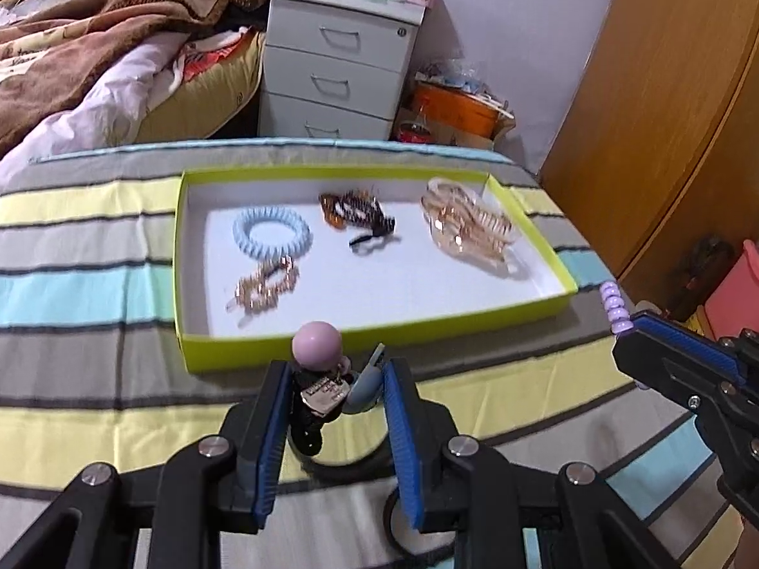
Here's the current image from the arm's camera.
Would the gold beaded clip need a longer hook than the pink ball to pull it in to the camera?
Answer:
Yes
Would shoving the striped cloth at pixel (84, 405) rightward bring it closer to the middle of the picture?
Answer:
Yes
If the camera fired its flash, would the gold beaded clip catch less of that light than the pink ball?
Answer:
Yes
